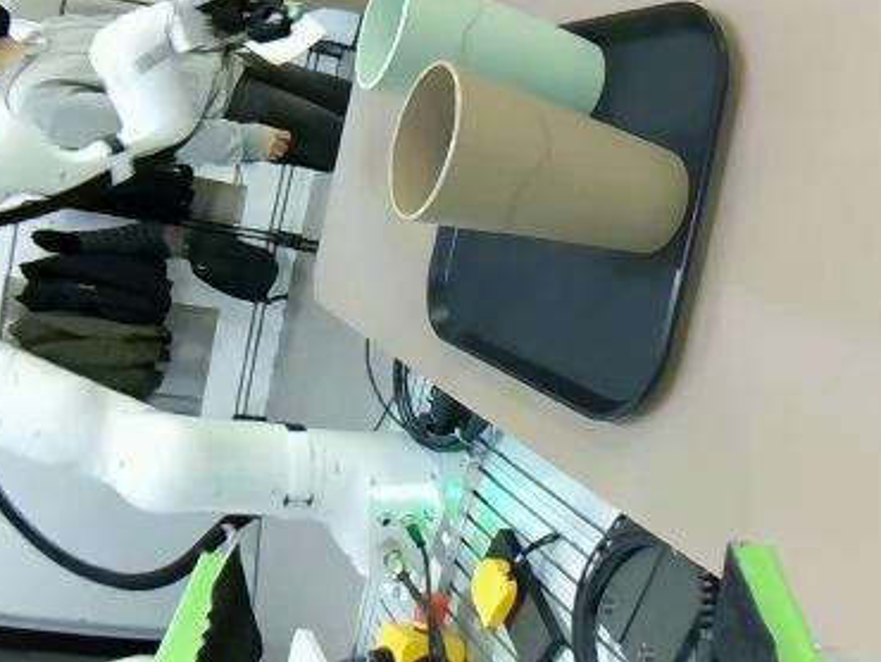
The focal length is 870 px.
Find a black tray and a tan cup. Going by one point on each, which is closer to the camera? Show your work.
Black tray: at (579, 322), depth ~ 57.7 cm
Tan cup: at (494, 158), depth ~ 42.3 cm
Depths: 42.3 < 57.7
Closer to the camera: tan cup
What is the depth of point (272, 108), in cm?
227.4
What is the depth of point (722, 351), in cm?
45.3
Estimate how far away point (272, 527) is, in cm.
423.1
